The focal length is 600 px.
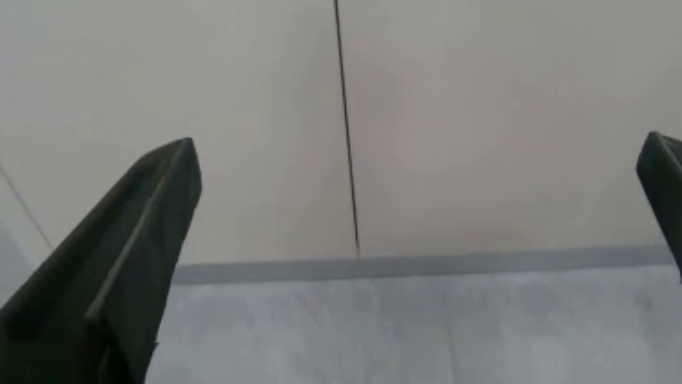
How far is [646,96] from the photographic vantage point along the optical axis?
603mm

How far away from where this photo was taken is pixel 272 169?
2.200 feet

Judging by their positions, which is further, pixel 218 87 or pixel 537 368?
pixel 537 368

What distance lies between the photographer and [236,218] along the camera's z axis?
2.385ft

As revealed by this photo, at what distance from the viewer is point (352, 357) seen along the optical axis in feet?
2.630

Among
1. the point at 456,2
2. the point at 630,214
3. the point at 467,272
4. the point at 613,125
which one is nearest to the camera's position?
the point at 456,2

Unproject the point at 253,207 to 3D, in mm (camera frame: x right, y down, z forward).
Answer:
(-105, 18, 715)

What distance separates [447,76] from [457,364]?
40.2 cm

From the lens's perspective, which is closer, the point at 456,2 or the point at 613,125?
the point at 456,2

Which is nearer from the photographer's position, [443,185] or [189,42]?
[189,42]

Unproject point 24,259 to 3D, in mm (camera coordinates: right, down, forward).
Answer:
(-397, 85, 763)

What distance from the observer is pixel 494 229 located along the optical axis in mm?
747

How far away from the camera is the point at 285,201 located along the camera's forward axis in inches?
27.89

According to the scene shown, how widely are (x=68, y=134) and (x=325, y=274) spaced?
15.95 inches

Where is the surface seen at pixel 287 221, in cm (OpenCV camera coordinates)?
(-6.6, 3.6, 73.4)

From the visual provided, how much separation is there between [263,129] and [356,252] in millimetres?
228

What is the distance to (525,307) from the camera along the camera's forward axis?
83.1 cm

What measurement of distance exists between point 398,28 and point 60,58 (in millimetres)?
320

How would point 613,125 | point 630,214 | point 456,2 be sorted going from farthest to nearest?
point 630,214 → point 613,125 → point 456,2

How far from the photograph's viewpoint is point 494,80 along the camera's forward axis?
59.0cm

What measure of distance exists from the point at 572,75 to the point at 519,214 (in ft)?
0.677

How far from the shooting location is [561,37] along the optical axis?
0.555m

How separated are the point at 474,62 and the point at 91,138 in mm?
406
